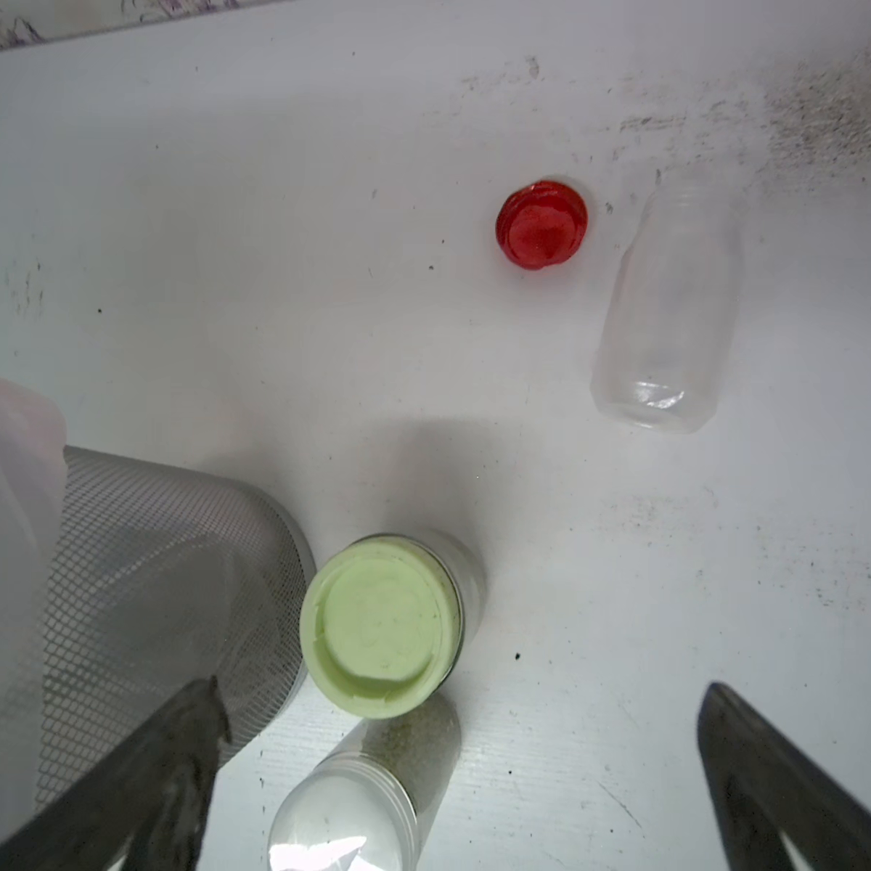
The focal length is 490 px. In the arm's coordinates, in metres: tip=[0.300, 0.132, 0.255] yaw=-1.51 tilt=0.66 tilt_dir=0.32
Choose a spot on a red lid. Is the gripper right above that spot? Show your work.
Red lid: at (544, 219)
Going straight down, the gripper lands at: (527, 577)
Offset right in the picture ≈ 0.018 m
Offset up in the picture ≈ 0.244 m
Picture right, in the arm's axes = (cos(yaw), sin(yaw)) = (cos(-1.51), sin(-1.51)) = (0.061, -0.998)
Picture up, in the arm's axes = (-sin(yaw), cos(yaw)) = (0.998, 0.061)
Move = offset right × picture right + offset up × picture up = 0.018 × (0.061, -0.998) + 0.244 × (0.998, 0.061) = (0.245, -0.003) m
Target = tip + move = (0.300, 0.132) + (0.245, -0.003) = (0.545, 0.129) m
Distance to move = √(0.245² + (-0.003)²) = 0.245 m
Lined up (within 0.02 m)? 0.245 ≥ 0.02, so no
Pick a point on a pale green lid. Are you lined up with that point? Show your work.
Pale green lid: at (379, 618)
Going straight down, the gripper lands at: (527, 577)
Offset right in the picture ≈ -0.069 m
Offset up in the picture ≈ -0.011 m
Picture right, in the arm's axes = (cos(yaw), sin(yaw)) = (cos(-1.51), sin(-1.51)) = (0.061, -0.998)
Picture up, in the arm's axes = (-sin(yaw), cos(yaw)) = (0.998, 0.061)
Move = offset right × picture right + offset up × picture up = -0.069 × (0.061, -0.998) + (-0.011) × (0.998, 0.061) = (-0.015, 0.068) m
Target = tip + move = (0.300, 0.132) + (-0.015, 0.068) = (0.285, 0.200) m
Distance to move = √((-0.015)² + 0.068²) = 0.070 m
Lined up (within 0.02 m)? 0.070 ≥ 0.02, so no
